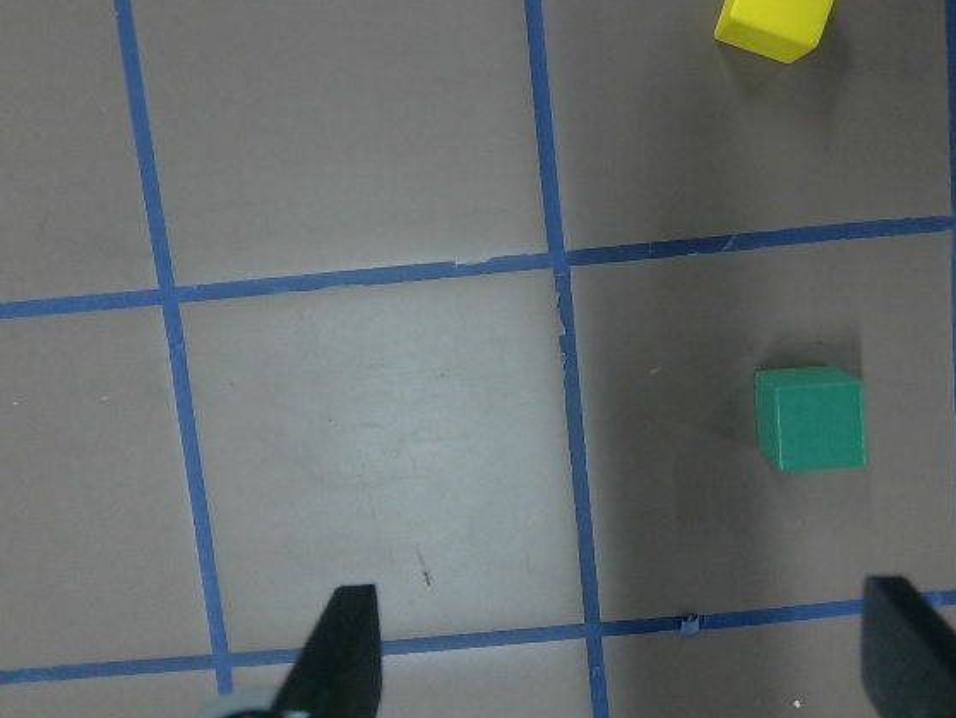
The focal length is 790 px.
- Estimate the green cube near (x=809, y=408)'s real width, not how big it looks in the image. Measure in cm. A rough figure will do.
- 6 cm.
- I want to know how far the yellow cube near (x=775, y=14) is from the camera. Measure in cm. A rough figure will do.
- 41 cm.
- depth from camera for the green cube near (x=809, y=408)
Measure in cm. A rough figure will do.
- 44 cm.
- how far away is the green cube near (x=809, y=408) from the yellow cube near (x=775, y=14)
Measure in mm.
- 212 mm.
